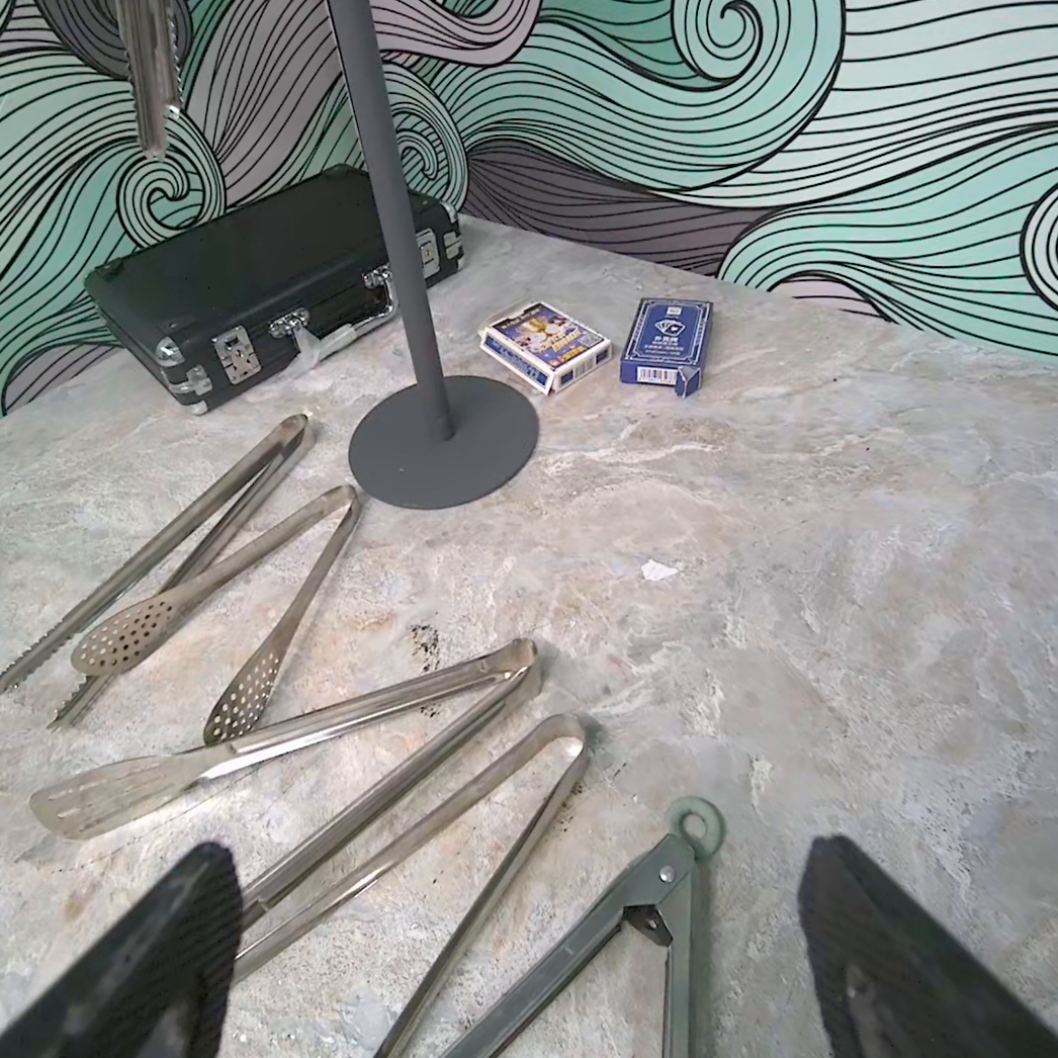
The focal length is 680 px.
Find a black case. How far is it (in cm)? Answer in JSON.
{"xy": [208, 302], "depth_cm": 57.2}
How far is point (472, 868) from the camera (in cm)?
30.6
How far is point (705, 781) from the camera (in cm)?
32.3
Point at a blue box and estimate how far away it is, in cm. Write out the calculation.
Location: (667, 340)
Endpoints: (629, 333), (705, 351)
Size in pixels = √((705 - 629)² + (351 - 333)²) = 78 px
True size ≈ 6.2 cm
Depth = focal length · true size / size in pixels = 680 · 6.2 / 78 = 54.1 cm
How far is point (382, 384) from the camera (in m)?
0.586
